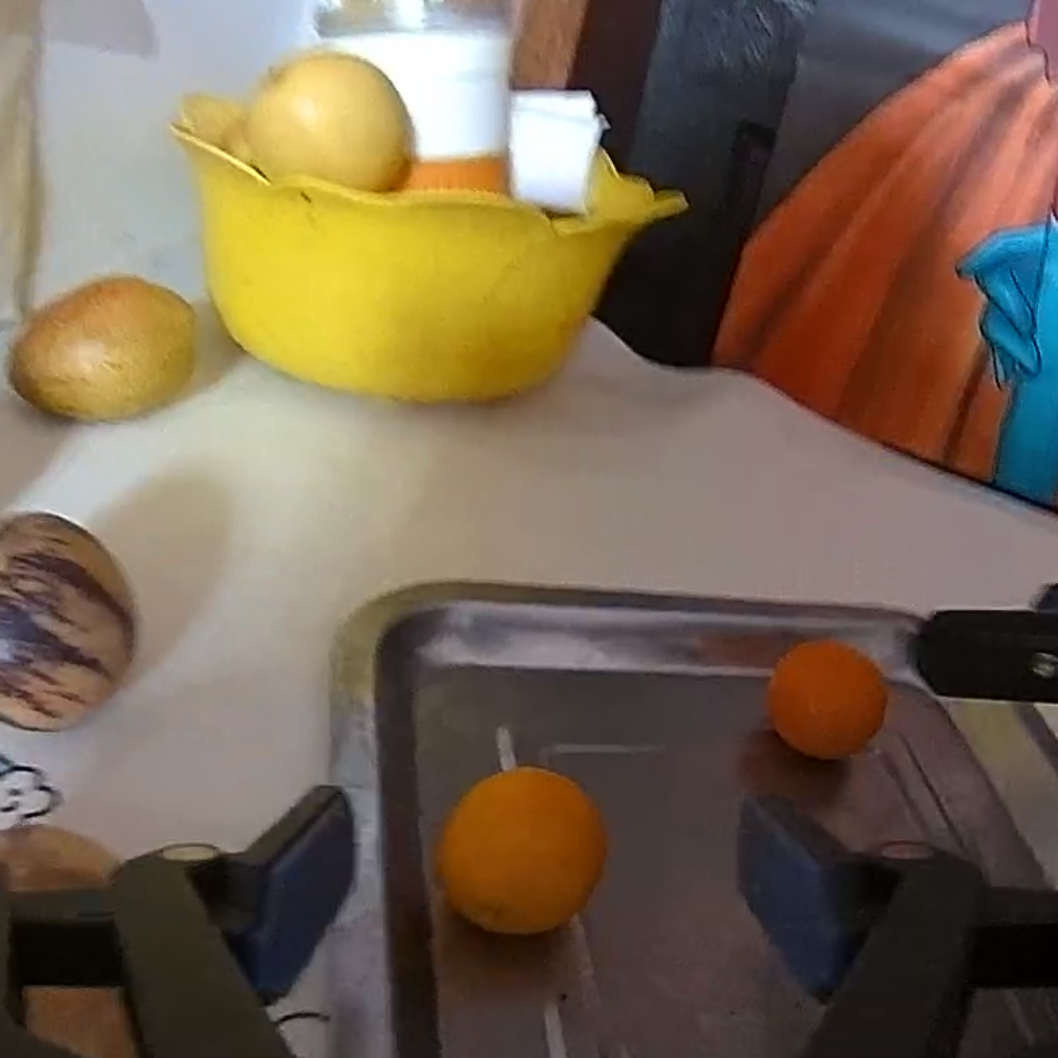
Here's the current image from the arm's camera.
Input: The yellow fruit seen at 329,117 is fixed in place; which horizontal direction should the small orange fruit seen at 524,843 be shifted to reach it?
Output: Left
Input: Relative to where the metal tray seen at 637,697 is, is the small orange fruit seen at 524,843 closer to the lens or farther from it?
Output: Closer
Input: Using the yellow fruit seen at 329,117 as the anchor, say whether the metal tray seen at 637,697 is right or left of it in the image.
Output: Right
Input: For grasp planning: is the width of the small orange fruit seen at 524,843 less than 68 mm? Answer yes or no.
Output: Yes
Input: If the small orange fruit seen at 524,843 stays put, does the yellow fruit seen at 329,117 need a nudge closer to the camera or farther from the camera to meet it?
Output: Closer
